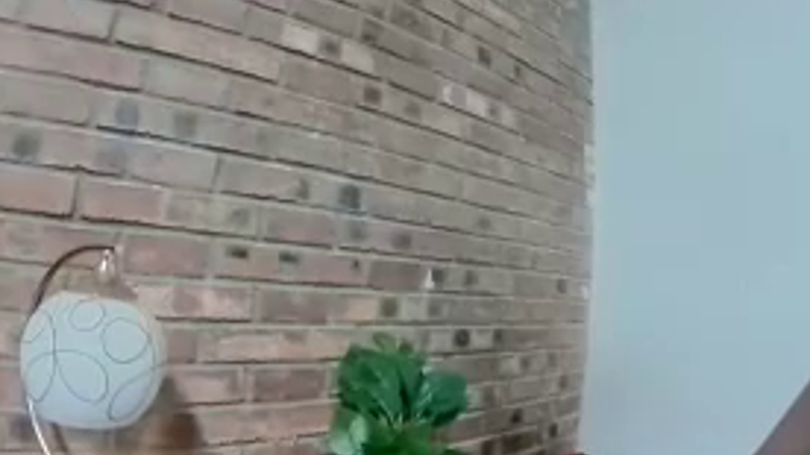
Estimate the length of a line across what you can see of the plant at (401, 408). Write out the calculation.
Physical size ≈ 17.7 cm
Endpoints: (339, 405), (462, 412)
Size in pixels = √((462 - 339)² + (412 - 405)²) = 123 px
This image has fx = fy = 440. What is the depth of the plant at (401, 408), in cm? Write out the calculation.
Distance = focal length × physical size / size in pixels = 440 × 17.7 / 123 = 63.3 cm
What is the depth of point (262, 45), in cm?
61.7
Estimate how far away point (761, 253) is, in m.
0.82
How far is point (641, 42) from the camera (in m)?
1.06
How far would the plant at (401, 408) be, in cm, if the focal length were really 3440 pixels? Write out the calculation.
Distance = focal length × physical size / size in pixels = 3440 × 17.7 / 123 = 495.0 cm
